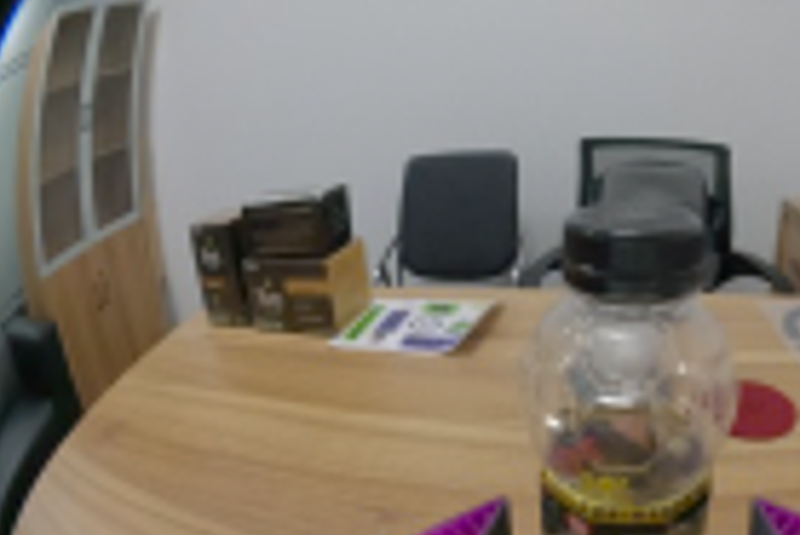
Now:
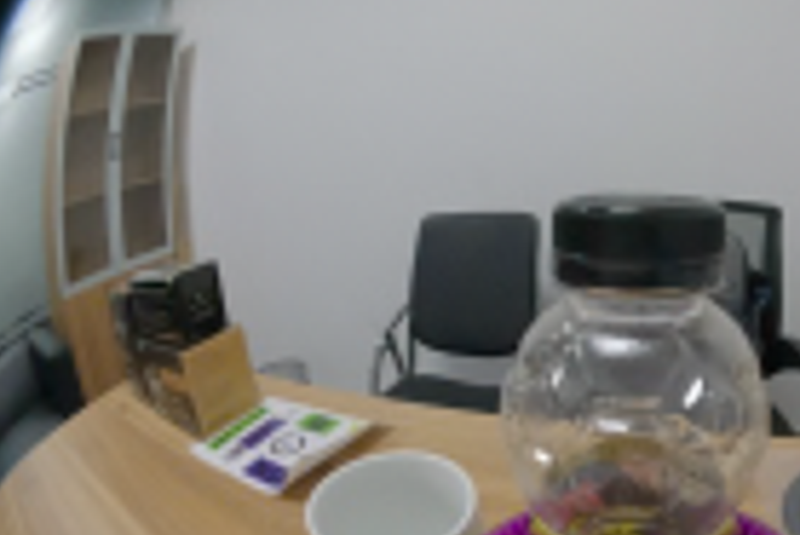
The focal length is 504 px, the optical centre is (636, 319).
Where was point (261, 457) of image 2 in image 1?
[408, 335]
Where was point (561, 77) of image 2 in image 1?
[534, 31]
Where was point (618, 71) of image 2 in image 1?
[586, 27]
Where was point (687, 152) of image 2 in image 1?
[645, 97]
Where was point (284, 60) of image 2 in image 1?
[260, 18]
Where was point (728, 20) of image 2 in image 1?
out of view
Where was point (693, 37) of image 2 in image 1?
out of view
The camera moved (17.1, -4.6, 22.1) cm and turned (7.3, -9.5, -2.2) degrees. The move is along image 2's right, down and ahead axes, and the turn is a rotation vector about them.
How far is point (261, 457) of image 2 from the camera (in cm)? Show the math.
Match in image 1: (408, 335)
Lens distortion: too large to triangulate
Estimated depth ≈ 35.2 cm
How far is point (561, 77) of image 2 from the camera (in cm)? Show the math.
Match in image 1: (534, 31)
Lens distortion: too large to triangulate
Estimated depth ≈ 134.7 cm
